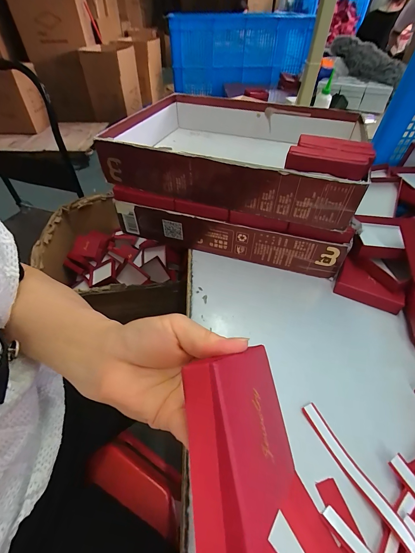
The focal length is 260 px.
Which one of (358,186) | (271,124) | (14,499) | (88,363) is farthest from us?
(271,124)

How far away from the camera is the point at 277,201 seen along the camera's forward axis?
36.0 cm

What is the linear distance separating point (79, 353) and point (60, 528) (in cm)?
32.7

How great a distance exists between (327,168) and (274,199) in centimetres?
7.6

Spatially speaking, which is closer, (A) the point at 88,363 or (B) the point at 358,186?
(A) the point at 88,363

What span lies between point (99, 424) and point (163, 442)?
0.399 metres

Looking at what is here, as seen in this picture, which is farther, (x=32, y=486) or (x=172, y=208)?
(x=172, y=208)

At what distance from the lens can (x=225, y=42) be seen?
1442mm

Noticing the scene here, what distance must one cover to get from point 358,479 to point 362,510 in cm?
2.3

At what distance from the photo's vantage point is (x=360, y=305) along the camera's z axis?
391 millimetres

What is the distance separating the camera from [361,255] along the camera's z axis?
1.289 feet

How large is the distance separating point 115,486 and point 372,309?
47.2 cm

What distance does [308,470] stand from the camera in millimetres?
254

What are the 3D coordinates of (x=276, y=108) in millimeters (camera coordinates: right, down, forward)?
(146, -358, 549)

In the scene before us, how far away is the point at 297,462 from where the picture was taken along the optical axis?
0.258 metres

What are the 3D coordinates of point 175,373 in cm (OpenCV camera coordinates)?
(-2.3, 6.8, 18.0)

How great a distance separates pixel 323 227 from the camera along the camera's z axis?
362mm

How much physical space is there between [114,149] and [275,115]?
35.9 centimetres

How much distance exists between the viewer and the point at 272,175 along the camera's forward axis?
341 millimetres

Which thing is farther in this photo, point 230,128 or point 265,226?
point 230,128

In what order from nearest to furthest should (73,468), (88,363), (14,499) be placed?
(88,363)
(14,499)
(73,468)

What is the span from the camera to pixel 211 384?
0.129 metres

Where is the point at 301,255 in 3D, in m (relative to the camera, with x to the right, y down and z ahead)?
(0.149, -0.034, 0.411)
